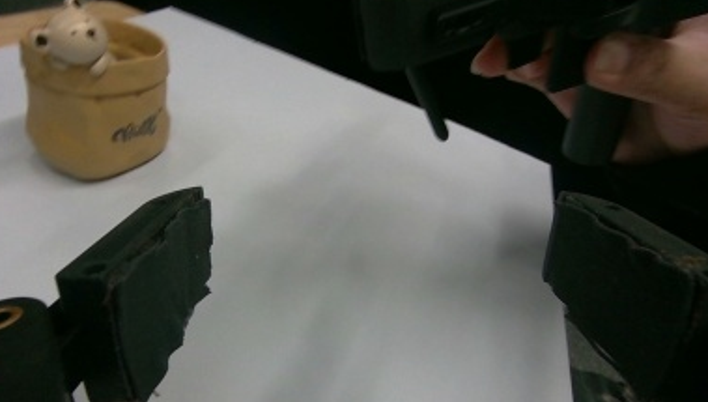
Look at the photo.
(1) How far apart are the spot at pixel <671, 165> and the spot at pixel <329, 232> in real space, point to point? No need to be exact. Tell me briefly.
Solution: Around 8 in.
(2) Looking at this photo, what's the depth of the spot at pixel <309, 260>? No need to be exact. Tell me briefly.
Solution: Estimated at 10 in.
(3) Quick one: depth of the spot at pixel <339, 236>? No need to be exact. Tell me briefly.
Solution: 11 in or so.
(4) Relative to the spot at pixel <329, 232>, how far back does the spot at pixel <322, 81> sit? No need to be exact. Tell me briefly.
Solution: 7 in farther.
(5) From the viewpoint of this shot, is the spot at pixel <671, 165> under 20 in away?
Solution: yep
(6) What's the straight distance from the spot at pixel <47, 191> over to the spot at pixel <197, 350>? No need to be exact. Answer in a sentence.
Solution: That's roughly 6 in.
